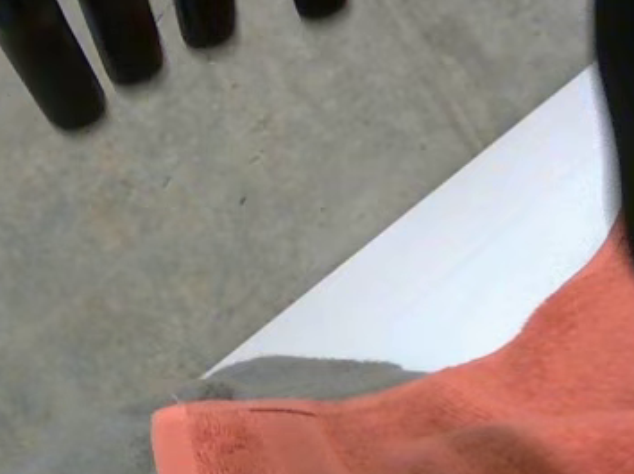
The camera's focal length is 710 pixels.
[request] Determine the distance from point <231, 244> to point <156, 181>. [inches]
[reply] ~3.2 in
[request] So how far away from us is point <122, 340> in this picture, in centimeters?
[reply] ~56.5 cm
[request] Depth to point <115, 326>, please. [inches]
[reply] ~22.2 in
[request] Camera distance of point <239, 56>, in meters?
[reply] ~0.555 m
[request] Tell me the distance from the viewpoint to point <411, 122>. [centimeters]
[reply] ~60.9 cm
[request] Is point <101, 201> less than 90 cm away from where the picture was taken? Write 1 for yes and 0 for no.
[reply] 1
